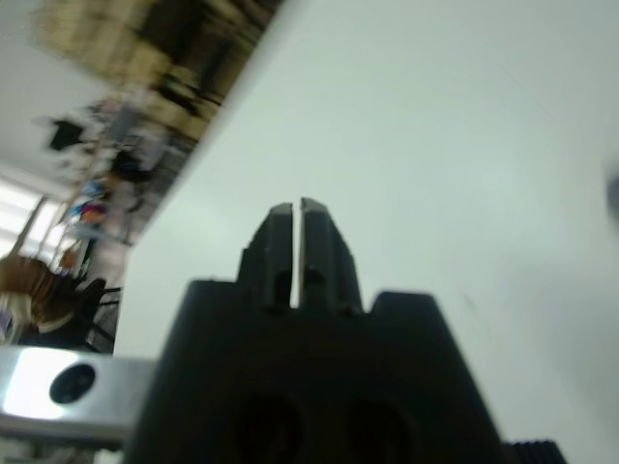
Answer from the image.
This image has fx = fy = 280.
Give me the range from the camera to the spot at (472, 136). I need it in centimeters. 17.4 cm
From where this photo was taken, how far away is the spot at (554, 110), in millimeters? 145 mm
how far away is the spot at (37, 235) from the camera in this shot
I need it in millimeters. 3986 mm
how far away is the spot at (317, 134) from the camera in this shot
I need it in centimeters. 28.7 cm
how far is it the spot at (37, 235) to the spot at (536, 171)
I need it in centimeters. 539.1 cm
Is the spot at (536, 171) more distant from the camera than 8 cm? yes
